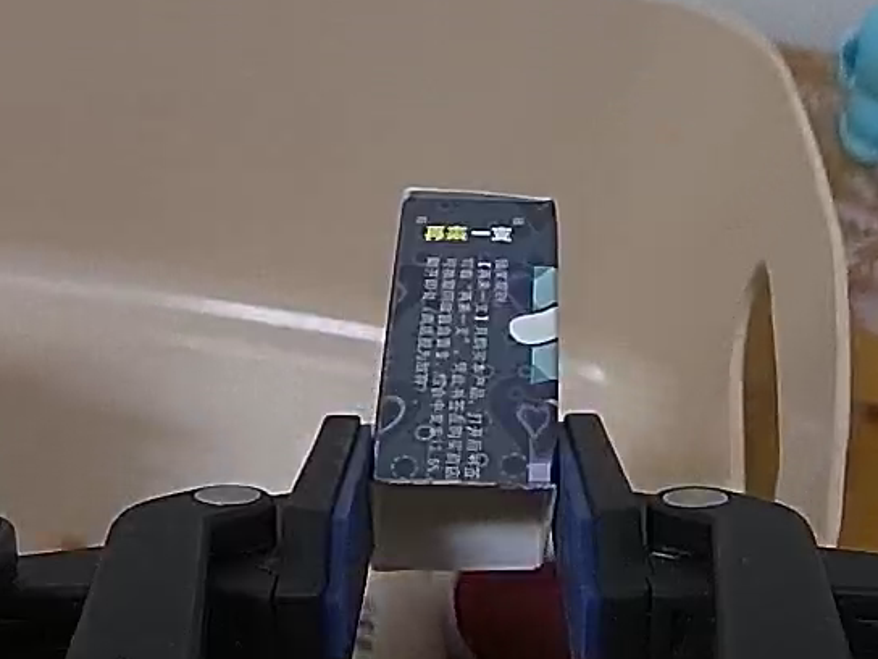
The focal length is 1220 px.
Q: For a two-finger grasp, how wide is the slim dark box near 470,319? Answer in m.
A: It measures about 0.020 m.
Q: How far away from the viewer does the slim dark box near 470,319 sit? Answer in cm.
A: Maybe 14.6 cm.
